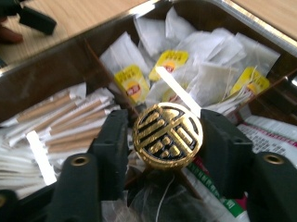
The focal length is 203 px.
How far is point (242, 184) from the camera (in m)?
0.07
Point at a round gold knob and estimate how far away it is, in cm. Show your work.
Position in the image: (168, 136)
Opposite edges: (134, 135), (202, 135)
Size in the image = 202 - 134 = 68 px
Physical size ≈ 3.0 cm
Distance = focal length × physical size / size in the image = 203 × 3.0 / 68 = 9.0 cm
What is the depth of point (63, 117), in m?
0.16
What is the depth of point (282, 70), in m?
0.16
